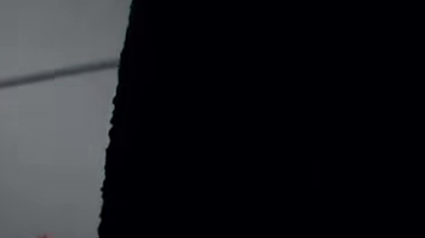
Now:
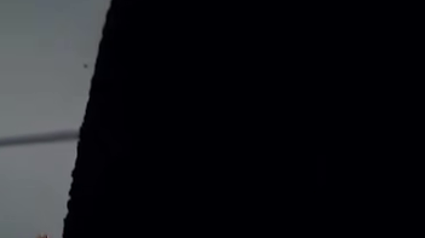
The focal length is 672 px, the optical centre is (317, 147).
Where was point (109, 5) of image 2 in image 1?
out of view
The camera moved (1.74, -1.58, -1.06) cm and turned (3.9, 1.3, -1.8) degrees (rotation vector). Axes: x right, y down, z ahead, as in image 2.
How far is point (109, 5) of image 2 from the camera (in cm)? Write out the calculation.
Same point in image 1: out of view, so can't triangulate
Depth ≈ 34.4 cm
